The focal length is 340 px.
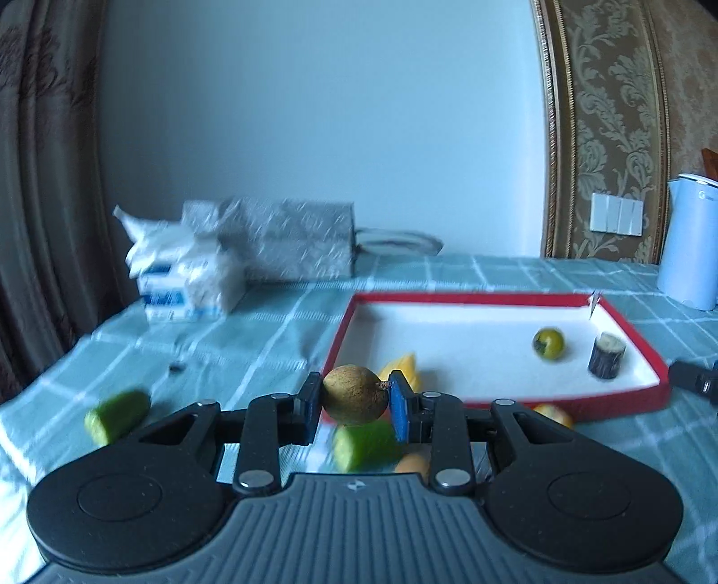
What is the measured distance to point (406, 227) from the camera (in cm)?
79.0

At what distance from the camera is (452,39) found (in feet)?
1.94

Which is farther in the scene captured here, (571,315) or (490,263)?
(490,263)

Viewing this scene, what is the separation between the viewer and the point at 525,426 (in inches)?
3.28

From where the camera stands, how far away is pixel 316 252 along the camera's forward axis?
20.39 inches

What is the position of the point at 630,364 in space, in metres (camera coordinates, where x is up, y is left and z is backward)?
(-0.068, -0.291, -0.264)

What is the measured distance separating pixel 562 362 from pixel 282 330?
31.3cm

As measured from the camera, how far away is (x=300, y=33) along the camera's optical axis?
625 millimetres

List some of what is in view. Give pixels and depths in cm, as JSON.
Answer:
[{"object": "brown fruit", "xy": [356, 394], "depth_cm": 13.1}]

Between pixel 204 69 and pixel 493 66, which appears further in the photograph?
pixel 204 69

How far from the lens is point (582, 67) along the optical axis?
1.631 feet

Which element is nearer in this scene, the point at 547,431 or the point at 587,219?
the point at 547,431

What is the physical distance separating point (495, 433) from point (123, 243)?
1143mm

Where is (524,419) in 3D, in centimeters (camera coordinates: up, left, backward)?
(-3.5, -4.9, -8.4)

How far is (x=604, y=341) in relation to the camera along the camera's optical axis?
25.8cm

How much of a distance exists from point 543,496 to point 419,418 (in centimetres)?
5.2

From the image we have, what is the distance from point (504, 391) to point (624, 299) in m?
0.35

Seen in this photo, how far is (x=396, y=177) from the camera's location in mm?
747
